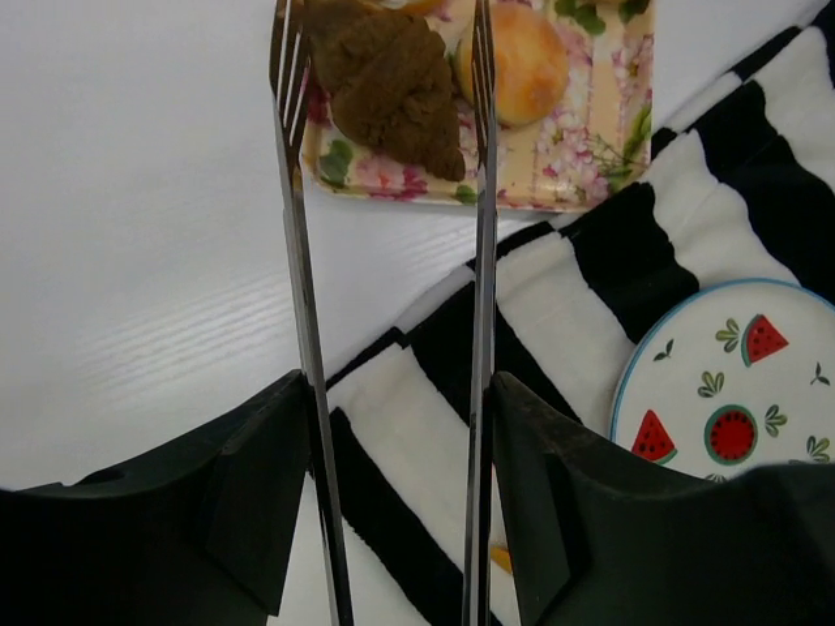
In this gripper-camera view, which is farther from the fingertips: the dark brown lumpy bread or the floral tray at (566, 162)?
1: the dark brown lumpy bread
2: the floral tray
2
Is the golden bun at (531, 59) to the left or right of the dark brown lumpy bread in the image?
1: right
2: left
1
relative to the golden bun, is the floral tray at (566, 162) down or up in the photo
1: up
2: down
2
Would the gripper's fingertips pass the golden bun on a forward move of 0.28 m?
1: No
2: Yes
2
